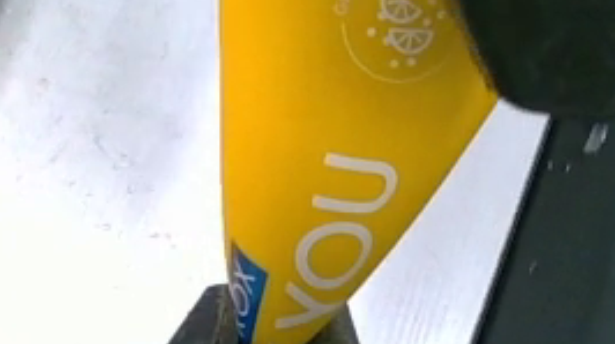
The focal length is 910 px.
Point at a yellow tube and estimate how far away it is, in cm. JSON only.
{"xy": [354, 95], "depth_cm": 9.8}
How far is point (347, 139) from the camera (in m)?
0.100
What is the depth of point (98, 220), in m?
0.349
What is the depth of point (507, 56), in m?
0.064
